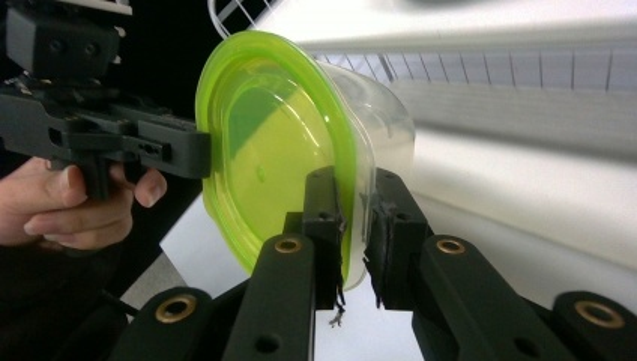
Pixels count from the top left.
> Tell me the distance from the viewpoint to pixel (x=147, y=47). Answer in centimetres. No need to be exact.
Approx. 91 centimetres.
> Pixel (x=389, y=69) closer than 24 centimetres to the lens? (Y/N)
N.
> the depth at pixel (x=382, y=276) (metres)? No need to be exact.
Approx. 0.08 metres.
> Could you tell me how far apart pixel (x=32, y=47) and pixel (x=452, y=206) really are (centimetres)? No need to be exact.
Approx. 32 centimetres.
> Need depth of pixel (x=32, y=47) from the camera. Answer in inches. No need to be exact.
Approx. 7 inches.
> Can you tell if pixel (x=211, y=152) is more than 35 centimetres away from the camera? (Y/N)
N.
